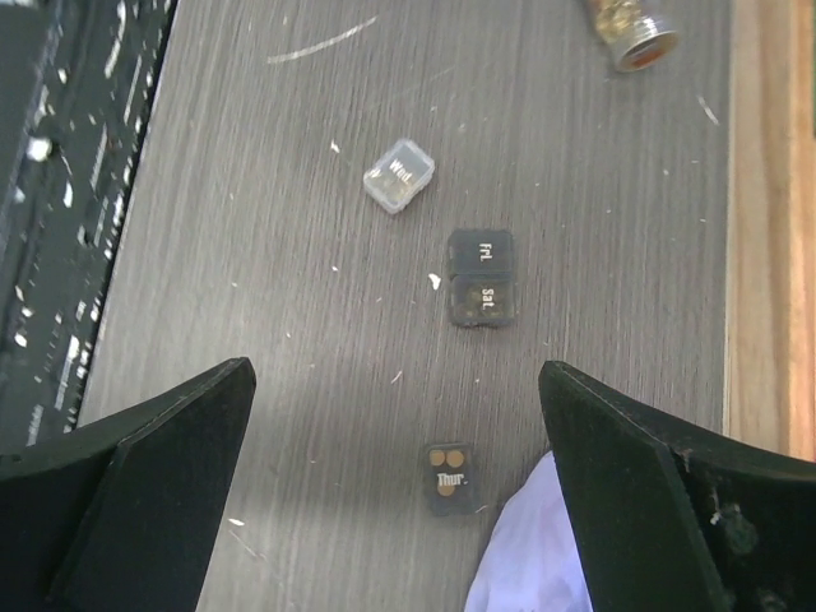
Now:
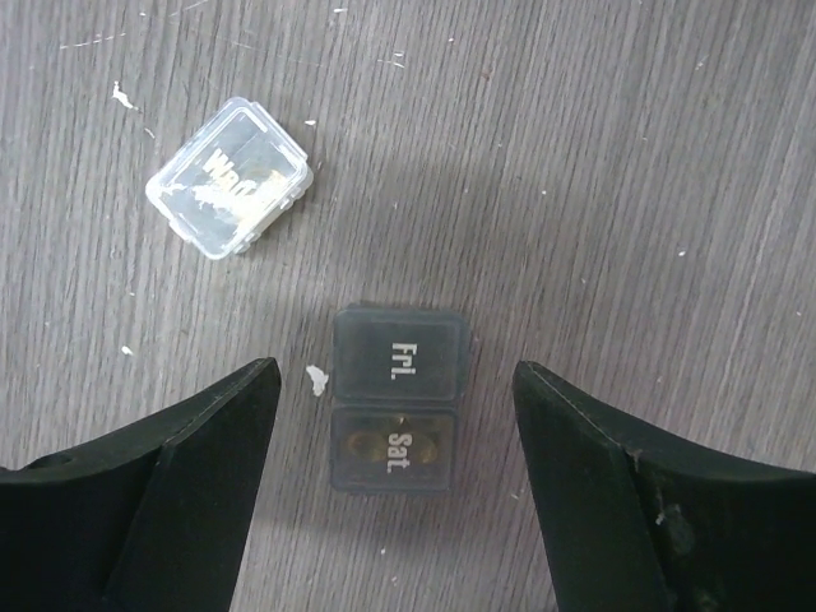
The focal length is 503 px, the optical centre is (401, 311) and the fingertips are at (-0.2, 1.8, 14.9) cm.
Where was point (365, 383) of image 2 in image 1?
[467, 264]
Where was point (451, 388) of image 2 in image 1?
[510, 264]
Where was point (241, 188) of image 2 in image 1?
[406, 176]
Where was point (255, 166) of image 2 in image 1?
[411, 166]
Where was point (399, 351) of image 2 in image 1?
[483, 247]
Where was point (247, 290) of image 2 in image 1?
[397, 235]
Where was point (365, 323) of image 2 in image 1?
[464, 235]
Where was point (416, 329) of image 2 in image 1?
[489, 236]
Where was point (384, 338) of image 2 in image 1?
[475, 241]
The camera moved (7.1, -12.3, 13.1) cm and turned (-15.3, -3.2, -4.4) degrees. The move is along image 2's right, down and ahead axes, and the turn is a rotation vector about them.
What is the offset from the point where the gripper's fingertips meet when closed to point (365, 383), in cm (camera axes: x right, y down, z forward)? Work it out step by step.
In image 1: (467, 264)
Lens distortion: small
With the camera's turn undone = (467, 264) rotated by (15.3, 3.2, 4.4) degrees = (510, 127)
Disparity in y = 127 - 383 = -256 px
Pixels from centre = 127 - 311 = -184 px
Depth = (focal length * move down - pixels from centre * move ahead) / disparity = (503 * (-12.3) - (-184) * 13.1) / (-256) = (-6186.9 - (-2410.4)) / (-256) = -3776.5 / (-256) = 14.8 cm
Right of the camera = (x - centre x) * depth / focal length = (365 - 401) * 14.8 / 503 = -1.1 cm
Down from the camera = (y - centre y) * depth / focal length = (383 - 311) * 14.8 / 503 = 2.1 cm
Offset = (right, down, depth) - fingertips = (-1.1, 2.1, 14.8) - (-0.2, 1.8, 14.9) = (-0.9, 0.3, -0.1) cm
Would the fingertips close on that exact spot? yes
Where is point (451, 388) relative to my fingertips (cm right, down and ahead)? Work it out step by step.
In image 1: (510, 264)
Lens distortion: small
With the camera's turn undone = (510, 264) rotated by (15.3, 3.2, 4.4) degrees = (557, 131)
Disparity in y = 131 - 388 = -257 px
Pixels from centre = 131 - 311 = -180 px
Depth = (focal length * move down - pixels from centre * move ahead) / disparity = (503 * (-12.3) - (-180) * 13.1) / (-257) = (-6186.9 - (-2358)) / (-257) = -3828.9 / (-257) = 14.9 cm
Right of the camera = (x - centre x) * depth / focal length = (451 - 401) * 14.9 / 503 = 1.5 cm
Down from the camera = (y - centre y) * depth / focal length = (388 - 311) * 14.9 / 503 = 2.3 cm
Offset = (right, down, depth) - fingertips = (1.5, 2.3, 14.9) - (-0.2, 1.8, 14.9) = (1.7, 0.5, 0.0) cm
Would the fingertips close on that exact spot? yes
